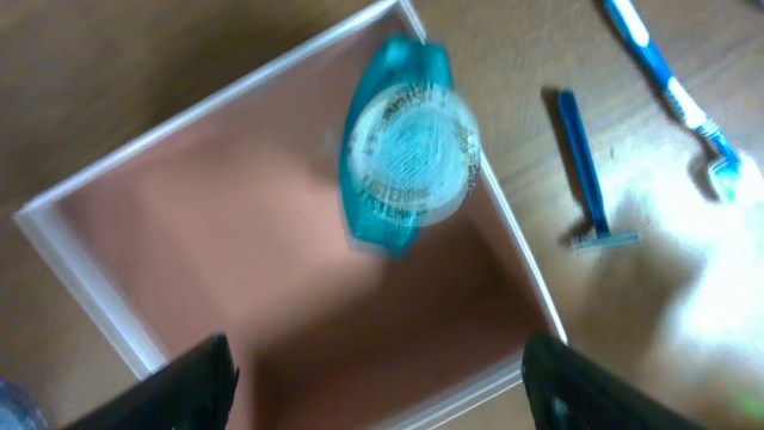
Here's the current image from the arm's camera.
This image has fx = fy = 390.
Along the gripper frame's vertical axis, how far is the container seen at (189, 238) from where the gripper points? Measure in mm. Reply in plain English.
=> It's 60 millimeters down in the gripper's frame.
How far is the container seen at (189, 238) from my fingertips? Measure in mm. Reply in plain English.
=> roughly 222 millimeters
